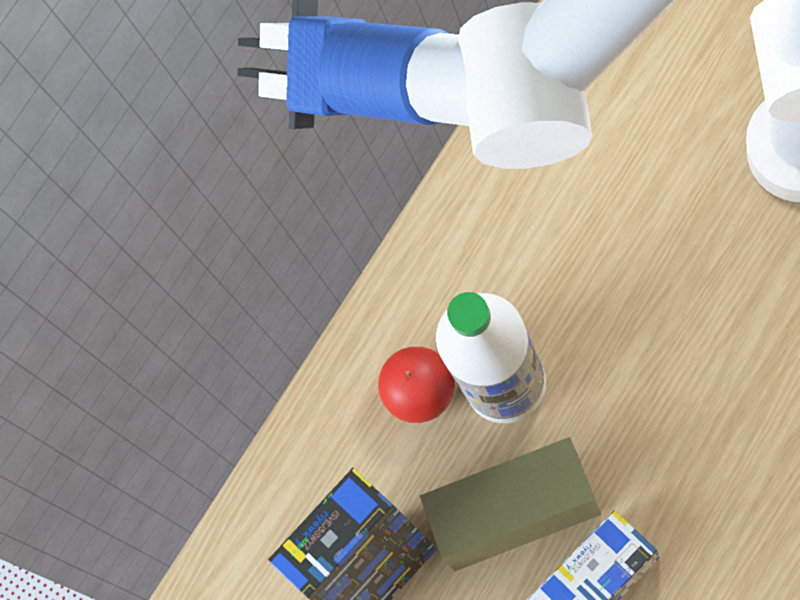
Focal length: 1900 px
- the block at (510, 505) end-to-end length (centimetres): 12
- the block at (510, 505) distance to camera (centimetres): 145
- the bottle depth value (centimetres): 138
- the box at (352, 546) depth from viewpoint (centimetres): 133
